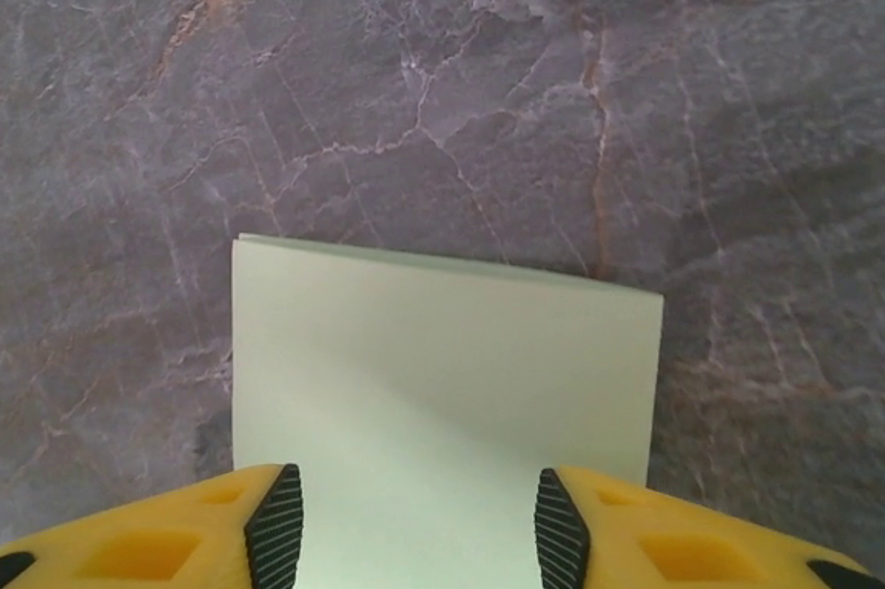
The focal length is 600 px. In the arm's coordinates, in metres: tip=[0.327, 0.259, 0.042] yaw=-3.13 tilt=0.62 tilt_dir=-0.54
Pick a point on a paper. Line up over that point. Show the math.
Paper: pixel (420, 384)
Spot straight below the gripper: (481, 439)
Gap right in the picture ≈ -0.013 m
Gap up in the picture ≈ 0.009 m
Picture right, in the arm's axes = (cos(yaw), sin(yaw)) = (cos(-3.13), sin(-3.13)) = (-1.000, -0.012)
Picture up, in the arm's axes = (-sin(yaw), cos(yaw)) = (0.012, -1.000)
Move = gap right × picture right + gap up × picture up = -0.013 × (-1.000, -0.012) + 0.009 × (0.012, -1.000) = (0.013, -0.009) m
Target = tip + move = (0.327, 0.259) + (0.013, -0.009) = (0.340, 0.250) m
Distance to move = √(0.013² + (-0.009)²) = 0.016 m
Lined up before moving (within 0.02 m)? 0.016 < 0.02, so yes
